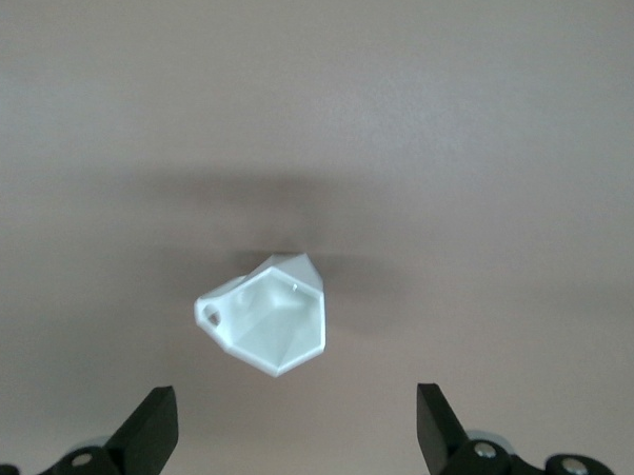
How far is the spot at column 239, row 113 from me, looking through this camera?
about 14.7 inches

Tell me how far it is between the spot at column 93, row 105 and the spot at column 471, row 77.
about 13.5 inches

quick q: the spot at column 504, row 435 under 8.3 inches from the cam?
no

How far is the spot at column 471, row 77 from where the picture was taken?
about 13.8 inches

Judging from the image, how far is the spot at column 364, row 359 from the spot at column 504, row 435?
about 6.7 inches

What is the depth value of the spot at column 281, row 458?
about 17.5 inches

